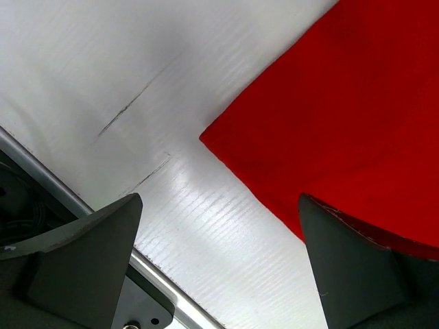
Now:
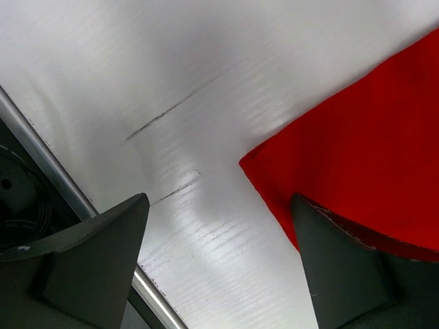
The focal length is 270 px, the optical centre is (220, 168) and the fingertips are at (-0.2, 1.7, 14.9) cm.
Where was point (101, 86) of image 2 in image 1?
[67, 90]
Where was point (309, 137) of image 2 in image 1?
[256, 105]
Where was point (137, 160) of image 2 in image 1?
[112, 152]
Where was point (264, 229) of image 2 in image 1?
[236, 195]
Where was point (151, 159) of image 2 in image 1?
[125, 149]
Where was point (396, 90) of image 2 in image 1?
[325, 51]
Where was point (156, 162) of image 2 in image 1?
[129, 151]
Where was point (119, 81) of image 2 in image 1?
[82, 83]
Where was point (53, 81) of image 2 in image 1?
[23, 93]
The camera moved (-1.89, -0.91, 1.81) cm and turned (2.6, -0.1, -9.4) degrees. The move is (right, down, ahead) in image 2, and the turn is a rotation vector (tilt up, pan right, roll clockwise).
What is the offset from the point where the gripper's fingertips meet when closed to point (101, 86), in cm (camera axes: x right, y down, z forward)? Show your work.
Same point in image 1: (67, 90)
Lens distortion: small
Corrected for the turn = (67, 90) rotated by (-2.6, 0.1, 9.4) degrees = (83, 80)
Disparity in x = 83 - 101 = -18 px
Pixels from centre = 83 - 220 = -137 px
Depth = (focal length * move right - pixels from centre * move ahead) / disparity = (270 * (-1.89) - (-137) * 1.81) / (-18) = (-510.3 - (-247.97)) / (-18) = -262.33 / (-18) = 14.6 cm
Right of the camera = (x - centre x) * depth / focal length = (101 - 220) * 14.6 / 270 = -6.4 cm
Down from the camera = (y - centre y) * depth / focal length = (86 - 168) * 14.6 / 270 = -4.4 cm
From the fingertips = (right, down, depth) - fingertips = (-6.4, -4.4, 14.6) - (-0.2, 1.7, 14.9) = (-6.2, -6.1, -0.3) cm
Between the fingers? no
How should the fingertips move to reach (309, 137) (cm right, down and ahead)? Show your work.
Same point in image 1: (256, 105)
Lens distortion: small
Corrected for the turn = (256, 105) rotated by (-2.6, 0.1, 9.4) degrees = (265, 124)
Disparity in x = 265 - 309 = -44 px
Pixels from centre = 265 - 220 = 45 px
Depth = (focal length * move right - pixels from centre * move ahead) / disparity = (270 * (-1.89) - 45 * 1.81) / (-44) = (-510.3 - 81.45) / (-44) = -591.75 / (-44) = 13.4 cm
Right of the camera = (x - centre x) * depth / focal length = (309 - 220) * 13.4 / 270 = 4.4 cm
Down from the camera = (y - centre y) * depth / focal length = (137 - 168) * 13.4 / 270 = -1.5 cm
From the fingertips = (right, down, depth) - fingertips = (4.4, -1.5, 13.4) - (-0.2, 1.7, 14.9) = (4.6, -3.2, -1.5) cm
Between the fingers? no
